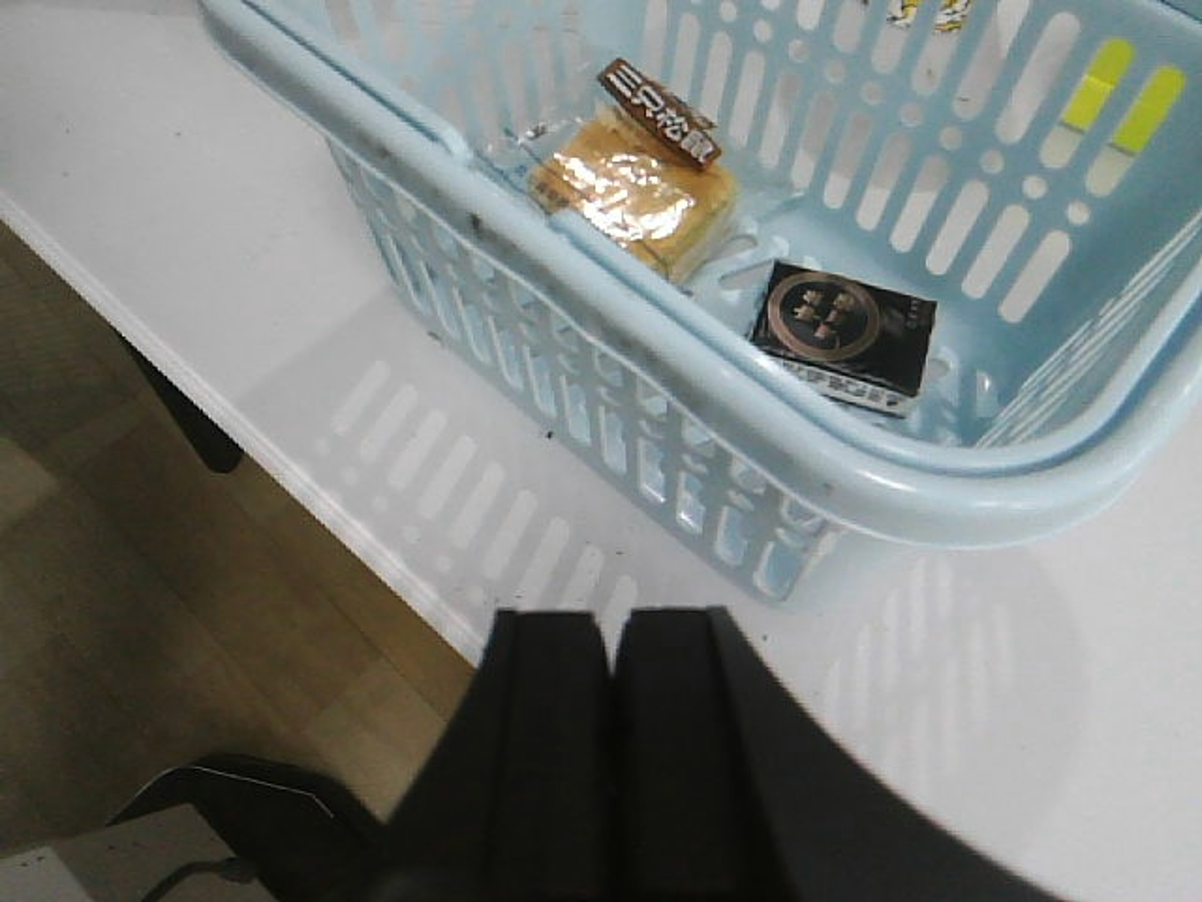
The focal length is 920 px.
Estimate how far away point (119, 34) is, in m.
0.537
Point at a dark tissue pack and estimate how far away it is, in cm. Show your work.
Pixel: (853, 337)
Endpoints: (759, 314), (925, 362)
Apparent size = sqrt((925 - 759)^2 + (362 - 314)^2) = 173 px
Physical size ≈ 7.2 cm
Depth = focal length * physical size / apparent size = 920 * 7.2 / 173 = 38.3 cm
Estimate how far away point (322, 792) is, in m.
1.036
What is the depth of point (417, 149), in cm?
24.2
